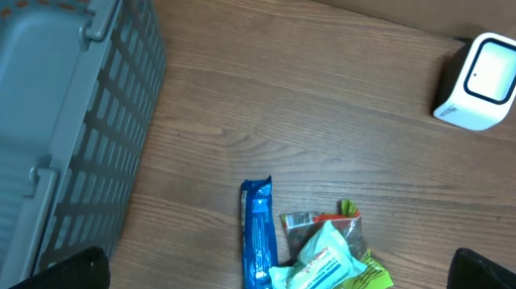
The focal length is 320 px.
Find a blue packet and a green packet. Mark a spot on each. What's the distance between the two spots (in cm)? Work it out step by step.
Blue packet: at (258, 240), depth ≈ 43.0 cm
Green packet: at (373, 281), depth ≈ 45.8 cm
Offset across the image ≈ 17.6 cm
Depth offset = 45.8 - 43.0 = 2.8 cm
Straight-line distance = sqrt(offset across the image^2 + depth offset^2) = sqrt(17.6^2 + 2.8^2) = 17.8 cm
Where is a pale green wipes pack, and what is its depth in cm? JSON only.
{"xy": [326, 265], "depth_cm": 39.8}
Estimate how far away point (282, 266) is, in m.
0.465
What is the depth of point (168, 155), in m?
0.479
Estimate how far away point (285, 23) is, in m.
0.536
